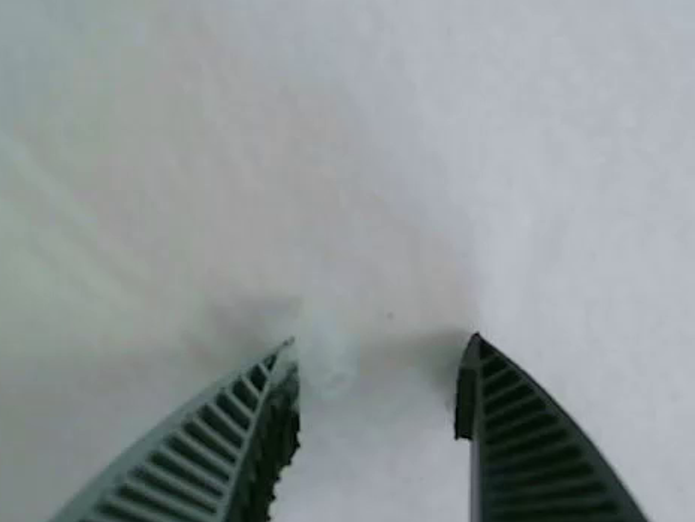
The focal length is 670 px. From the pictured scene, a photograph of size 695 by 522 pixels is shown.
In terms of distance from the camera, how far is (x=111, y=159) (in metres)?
0.143

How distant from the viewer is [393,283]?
146 mm

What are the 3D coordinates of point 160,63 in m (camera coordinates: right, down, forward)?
(-0.039, -0.042, 0.140)

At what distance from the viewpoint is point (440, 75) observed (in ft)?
0.460

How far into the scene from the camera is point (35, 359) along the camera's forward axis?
15.0 centimetres

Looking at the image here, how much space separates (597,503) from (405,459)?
0.221 feet

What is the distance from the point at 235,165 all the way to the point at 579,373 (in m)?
0.087

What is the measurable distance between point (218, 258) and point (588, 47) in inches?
3.51

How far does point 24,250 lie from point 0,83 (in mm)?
36

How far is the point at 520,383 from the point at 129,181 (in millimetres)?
90

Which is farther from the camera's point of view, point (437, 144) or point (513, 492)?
point (437, 144)

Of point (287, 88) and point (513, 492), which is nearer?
point (513, 492)

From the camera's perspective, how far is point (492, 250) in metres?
0.145

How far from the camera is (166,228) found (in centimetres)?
14.5

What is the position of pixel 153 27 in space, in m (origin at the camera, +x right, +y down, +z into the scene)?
(-0.041, -0.049, 0.140)

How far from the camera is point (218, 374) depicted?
0.490 feet

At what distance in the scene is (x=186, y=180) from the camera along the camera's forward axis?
14.4 cm

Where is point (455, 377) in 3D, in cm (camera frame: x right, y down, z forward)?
(2.4, 2.5, 14.9)

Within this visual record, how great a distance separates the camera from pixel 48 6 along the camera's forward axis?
0.457ft

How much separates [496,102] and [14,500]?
0.455ft
